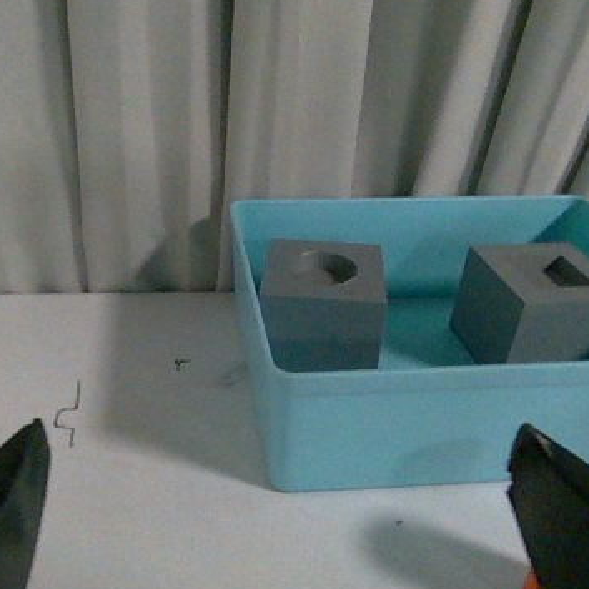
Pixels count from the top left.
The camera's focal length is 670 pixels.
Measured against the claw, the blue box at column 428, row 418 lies right.
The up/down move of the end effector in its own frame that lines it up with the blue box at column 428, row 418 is 0.19 metres down.
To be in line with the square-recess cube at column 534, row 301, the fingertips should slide 0.23 metres right.
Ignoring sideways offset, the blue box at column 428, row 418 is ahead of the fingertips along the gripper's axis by 0.22 metres.
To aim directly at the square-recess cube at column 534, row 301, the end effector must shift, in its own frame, down.
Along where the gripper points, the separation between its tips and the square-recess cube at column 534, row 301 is 0.32 metres.
